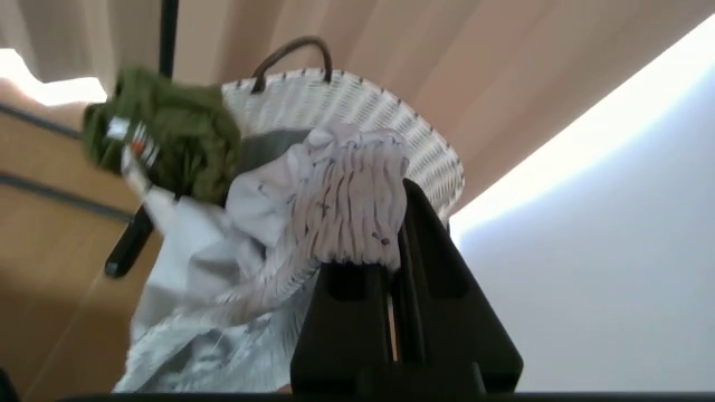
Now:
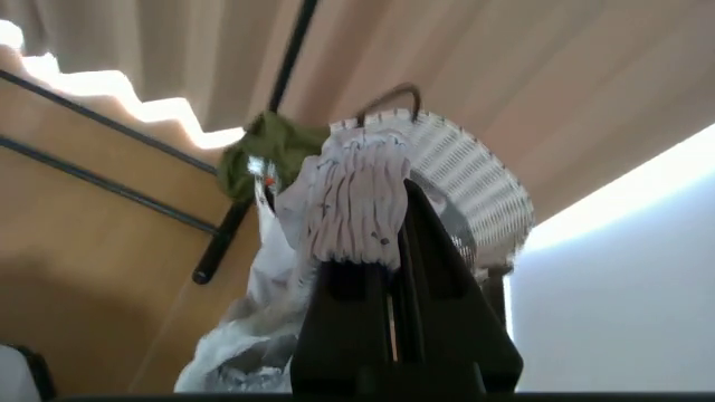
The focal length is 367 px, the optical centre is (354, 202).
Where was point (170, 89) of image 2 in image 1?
[74, 69]
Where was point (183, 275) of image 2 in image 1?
[95, 268]
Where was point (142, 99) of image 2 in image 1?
[42, 80]
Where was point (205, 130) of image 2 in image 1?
hidden
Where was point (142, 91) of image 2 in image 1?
[37, 70]
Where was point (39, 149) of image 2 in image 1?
out of view
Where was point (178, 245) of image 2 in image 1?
[87, 236]
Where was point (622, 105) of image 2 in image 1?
[552, 57]
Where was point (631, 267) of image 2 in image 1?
[571, 226]
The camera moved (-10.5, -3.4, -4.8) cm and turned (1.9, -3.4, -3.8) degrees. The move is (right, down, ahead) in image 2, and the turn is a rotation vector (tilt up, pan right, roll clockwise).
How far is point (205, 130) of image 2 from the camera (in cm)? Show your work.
In image 1: hidden, so can't triangulate
Estimated depth ≈ 95.9 cm
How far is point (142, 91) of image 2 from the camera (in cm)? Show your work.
In image 1: (37, 70)
Lens distortion: small
Corrected for the turn = (37, 70) rotated by (-1.9, 3.4, 3.8) degrees = (85, 71)
Parallax in x = 85 − 142 = -57 px
Pixels from centre = 85 − 354 = -269 px
Depth = (focal length × move right − pixels from centre × move ahead) ÷ parallax = (367 × (-10.5) − (-269) × (-4.8)) ÷ (-57) = (-3853.5 − 1291.2) ÷ (-57) = -5144.7 ÷ (-57) = 90.3 cm
